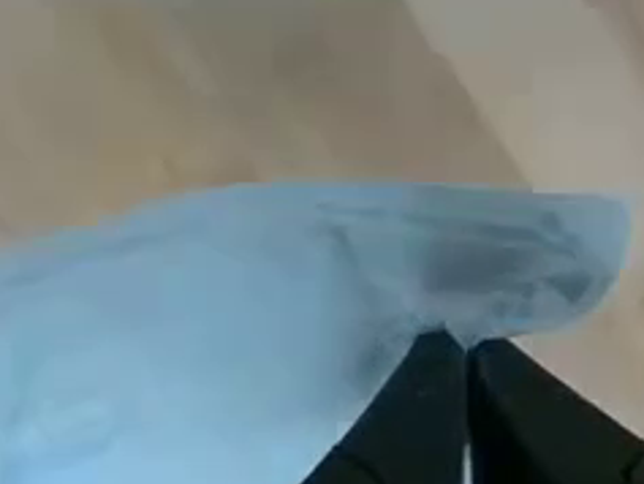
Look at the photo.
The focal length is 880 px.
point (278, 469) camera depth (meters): 0.16
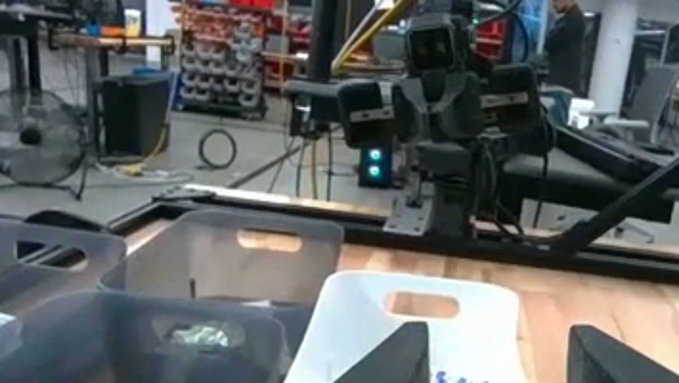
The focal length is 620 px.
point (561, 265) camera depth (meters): 0.72
